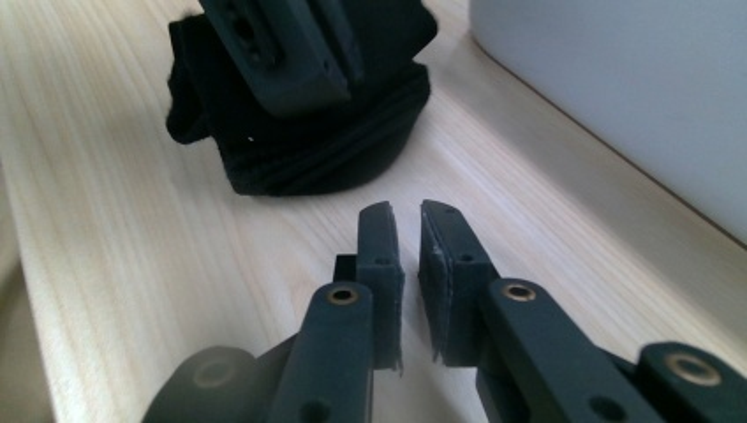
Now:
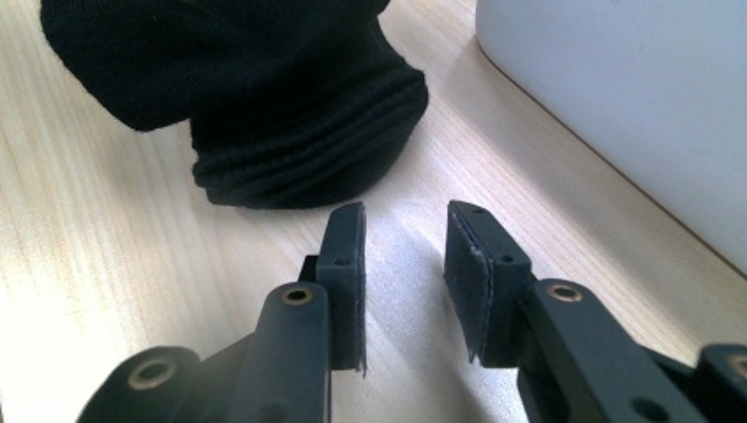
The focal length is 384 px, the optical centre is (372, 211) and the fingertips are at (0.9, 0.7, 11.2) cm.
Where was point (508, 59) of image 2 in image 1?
[500, 47]
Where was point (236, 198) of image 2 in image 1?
[261, 188]
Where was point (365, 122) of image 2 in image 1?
[376, 112]
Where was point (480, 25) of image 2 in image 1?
[473, 19]
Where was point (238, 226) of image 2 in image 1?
[257, 211]
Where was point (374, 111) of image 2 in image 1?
[383, 103]
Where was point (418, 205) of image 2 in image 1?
[419, 182]
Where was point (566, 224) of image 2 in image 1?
[559, 195]
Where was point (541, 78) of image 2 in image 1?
[532, 63]
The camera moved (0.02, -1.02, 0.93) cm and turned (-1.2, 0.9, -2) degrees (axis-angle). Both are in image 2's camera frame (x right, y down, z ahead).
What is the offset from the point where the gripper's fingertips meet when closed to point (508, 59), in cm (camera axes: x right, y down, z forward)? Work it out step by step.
In image 1: (500, 47)
Lens distortion: small
With the camera's turn undone = (500, 47) rotated by (1.2, -0.9, 2) degrees = (500, 43)
Disparity in y = 43 - 59 = -16 px
Pixels from centre = 43 - 211 = -168 px
Depth = (focal length · move down - pixels from centre · move ahead) / disparity = (384 · (-1.02) - (-168) · 0.93) / (-16) = (-391.68 - (-156.24)) / (-16) = -235.44 / (-16) = 14.7 cm
Right of the camera = (x - centre x) · depth / focal length = (508 - 372) · 14.7 / 384 = 5.2 cm
Down from the camera = (y - centre y) · depth / focal length = (59 - 211) · 14.7 / 384 = -5.8 cm
From the fingertips = (right, down, depth) - fingertips = (5.2, -5.8, 14.7) - (0.9, 0.7, 11.2) = (4.3, -6.5, 3.5) cm
If I closed now, would that point be between the fingertips? no
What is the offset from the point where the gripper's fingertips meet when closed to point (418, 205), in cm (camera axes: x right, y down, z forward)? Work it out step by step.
In image 1: (419, 182)
Lens distortion: small
With the camera's turn undone = (419, 182) rotated by (1.2, -0.9, 2) degrees = (414, 176)
Disparity in y = 176 - 205 = -29 px
Pixels from centre = 176 - 211 = -35 px
Depth = (focal length · move down - pixels from centre · move ahead) / disparity = (384 · (-1.02) - (-35) · 0.93) / (-29) = (-391.68 - (-32.55)) / (-29) = -359.13 / (-29) = 12.4 cm
Right of the camera = (x - centre x) · depth / focal length = (418 - 372) · 12.4 / 384 = 1.5 cm
Down from the camera = (y - centre y) · depth / focal length = (205 - 211) · 12.4 / 384 = -0.2 cm
From the fingertips = (right, down, depth) - fingertips = (1.5, -0.2, 12.4) - (0.9, 0.7, 11.2) = (0.6, -0.9, 1.2) cm
If I closed now, would that point be between the fingertips? maybe
